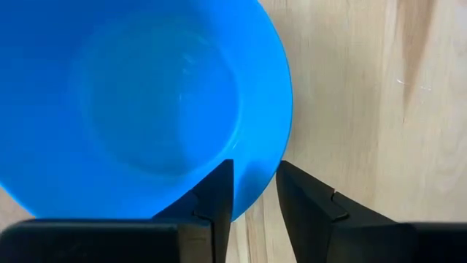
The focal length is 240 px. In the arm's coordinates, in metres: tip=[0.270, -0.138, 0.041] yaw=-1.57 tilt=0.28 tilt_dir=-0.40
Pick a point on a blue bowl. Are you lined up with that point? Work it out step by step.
Blue bowl: at (147, 88)
Where the gripper would land: (257, 174)
Gap right in the image ≈ -0.056 m
Gap up in the image ≈ 0.042 m
Image right, in the arm's axes = (cos(yaw), sin(yaw)) = (cos(-1.57), sin(-1.57)) = (0.001, -1.000)
Image up, in the arm's axes = (-sin(yaw), cos(yaw)) = (1.000, 0.001)
Move = gap right × image right + gap up × image up = -0.056 × (0.001, -1.000) + 0.042 × (1.000, 0.001) = (0.042, 0.056) m
Goal = tip + move = (0.270, -0.138) + (0.042, 0.056) = (0.312, -0.082) m
Distance to move = √(0.042² + 0.056²) = 0.070 m
Lined up (within 0.02 m)? 0.070 ≥ 0.02, so no
